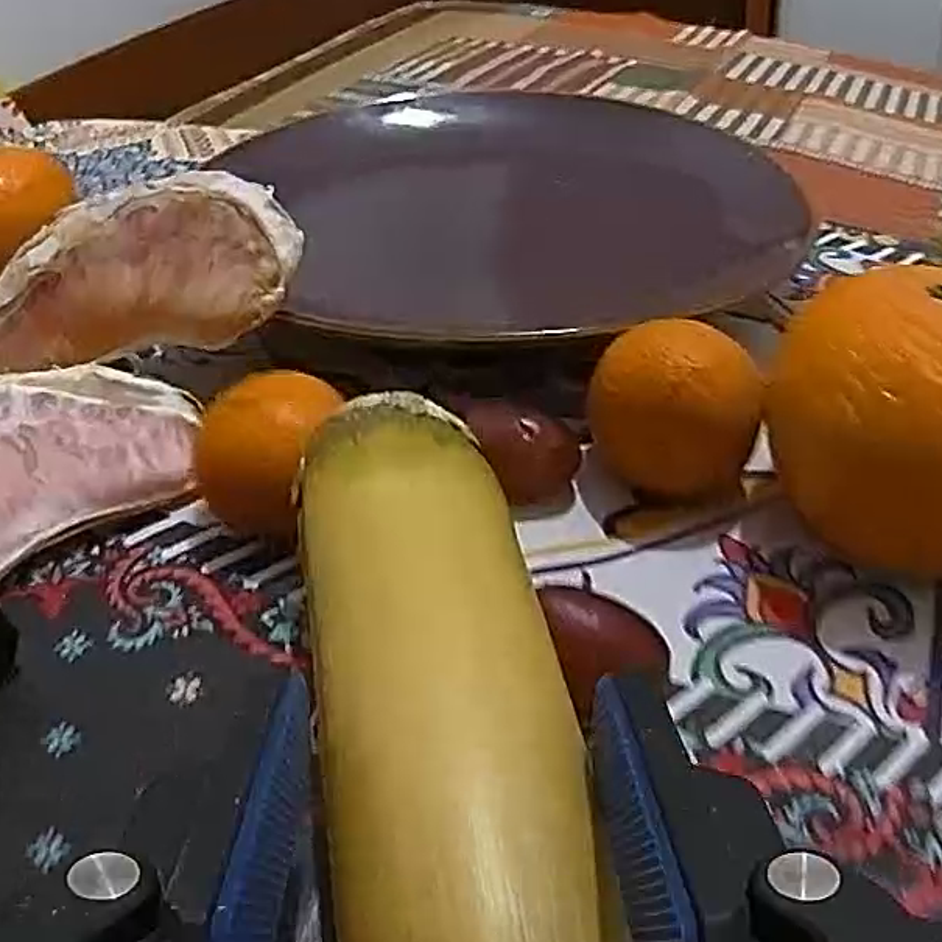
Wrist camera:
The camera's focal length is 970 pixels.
(1) check: width of the small orange @ (673, 404) < 2 cm? Answer yes or no.
Solution: No
(2) Estimate depth: the small orange @ (673, 404). I need it in cm.
Solution: 18.3
